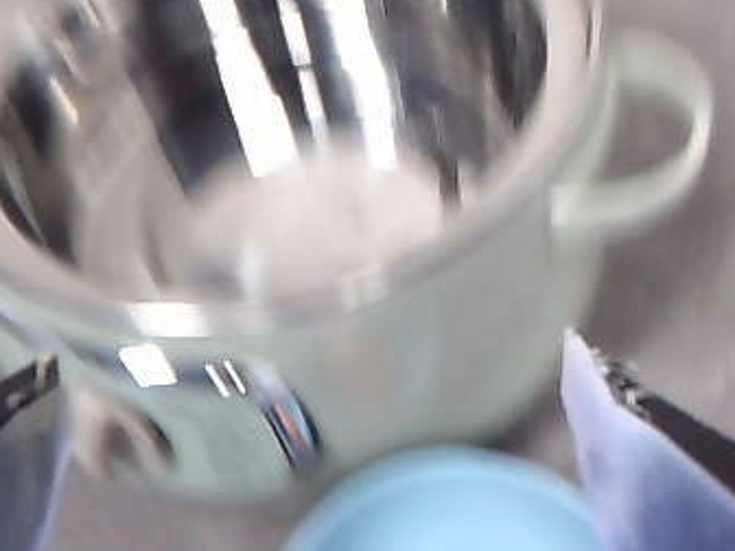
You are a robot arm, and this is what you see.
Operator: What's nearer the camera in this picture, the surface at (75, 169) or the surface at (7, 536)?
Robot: surface at (7, 536)
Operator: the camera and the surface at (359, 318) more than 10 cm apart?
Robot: yep
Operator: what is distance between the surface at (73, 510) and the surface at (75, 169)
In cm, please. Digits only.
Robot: 13.6
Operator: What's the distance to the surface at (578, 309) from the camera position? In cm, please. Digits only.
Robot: 37.2
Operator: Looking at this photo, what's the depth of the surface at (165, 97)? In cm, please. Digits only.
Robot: 41.0
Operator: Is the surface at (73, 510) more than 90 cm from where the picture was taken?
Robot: nope
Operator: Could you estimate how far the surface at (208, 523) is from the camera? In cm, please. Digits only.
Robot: 38.9
